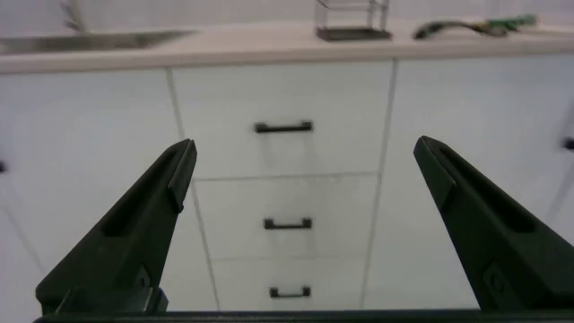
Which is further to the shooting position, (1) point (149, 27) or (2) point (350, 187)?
(1) point (149, 27)

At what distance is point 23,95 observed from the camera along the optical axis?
488mm

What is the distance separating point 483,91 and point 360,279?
1.578 ft

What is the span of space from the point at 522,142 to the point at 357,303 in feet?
1.705

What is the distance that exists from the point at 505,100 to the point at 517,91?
2.4cm

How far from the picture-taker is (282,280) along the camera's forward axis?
0.705 meters

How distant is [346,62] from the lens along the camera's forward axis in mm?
478

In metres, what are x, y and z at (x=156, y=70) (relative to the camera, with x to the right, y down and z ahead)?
(-0.214, -0.161, 0.472)

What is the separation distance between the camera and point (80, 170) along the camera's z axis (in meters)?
0.558

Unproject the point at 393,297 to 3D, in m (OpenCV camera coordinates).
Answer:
(0.268, 0.326, 0.745)

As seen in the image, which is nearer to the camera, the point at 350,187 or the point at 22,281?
the point at 350,187

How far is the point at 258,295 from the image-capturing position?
73.0cm

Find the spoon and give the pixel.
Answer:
(431,29)

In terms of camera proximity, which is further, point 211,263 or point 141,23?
point 141,23

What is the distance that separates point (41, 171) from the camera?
1.827 ft

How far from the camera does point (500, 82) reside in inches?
19.97

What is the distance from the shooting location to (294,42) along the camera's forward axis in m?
0.523

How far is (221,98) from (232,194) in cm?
19.6

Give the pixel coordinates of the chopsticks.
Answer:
(508, 21)
